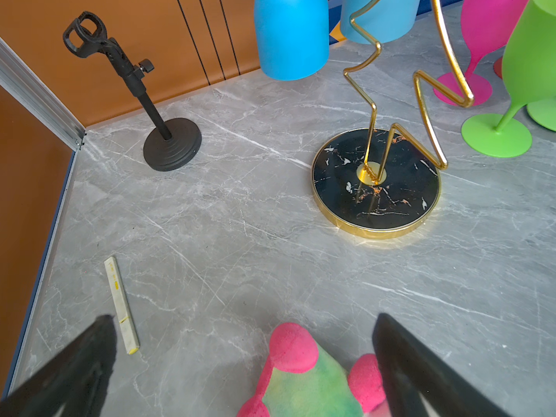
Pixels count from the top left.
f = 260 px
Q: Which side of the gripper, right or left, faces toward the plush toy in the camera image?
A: Right.
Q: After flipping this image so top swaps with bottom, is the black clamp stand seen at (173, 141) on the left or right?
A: Left.
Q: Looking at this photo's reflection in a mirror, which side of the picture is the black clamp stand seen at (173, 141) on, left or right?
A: Right.
